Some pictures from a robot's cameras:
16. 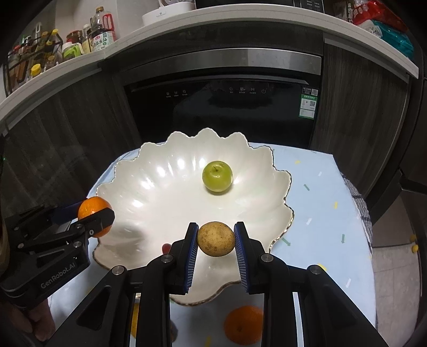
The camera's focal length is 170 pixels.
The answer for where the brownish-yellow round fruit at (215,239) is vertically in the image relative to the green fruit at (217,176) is down.
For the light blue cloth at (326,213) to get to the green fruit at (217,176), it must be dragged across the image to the left.
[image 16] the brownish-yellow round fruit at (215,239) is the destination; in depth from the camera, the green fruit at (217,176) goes closer
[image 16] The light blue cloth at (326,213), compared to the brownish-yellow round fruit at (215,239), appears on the right side in the image.
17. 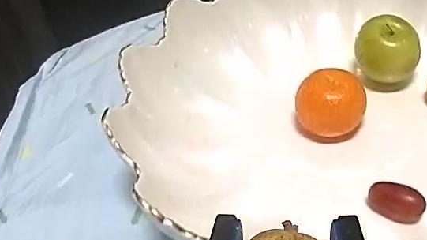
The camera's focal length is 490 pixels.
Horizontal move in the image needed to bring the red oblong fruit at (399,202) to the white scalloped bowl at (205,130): left.
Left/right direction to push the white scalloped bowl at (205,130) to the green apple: right.
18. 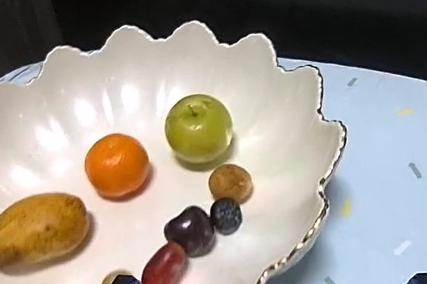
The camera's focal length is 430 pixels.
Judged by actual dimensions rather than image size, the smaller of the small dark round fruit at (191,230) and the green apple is the small dark round fruit.
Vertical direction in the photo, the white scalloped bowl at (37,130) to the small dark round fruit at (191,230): down.
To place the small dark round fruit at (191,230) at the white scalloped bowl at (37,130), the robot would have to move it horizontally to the left in the image.
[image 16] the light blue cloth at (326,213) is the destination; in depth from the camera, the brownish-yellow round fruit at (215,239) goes farther
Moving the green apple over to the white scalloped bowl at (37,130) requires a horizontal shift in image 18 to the left.
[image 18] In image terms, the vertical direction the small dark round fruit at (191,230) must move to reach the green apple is up.
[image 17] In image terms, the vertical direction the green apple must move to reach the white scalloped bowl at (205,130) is down.
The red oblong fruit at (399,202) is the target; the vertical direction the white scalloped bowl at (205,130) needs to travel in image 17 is down.
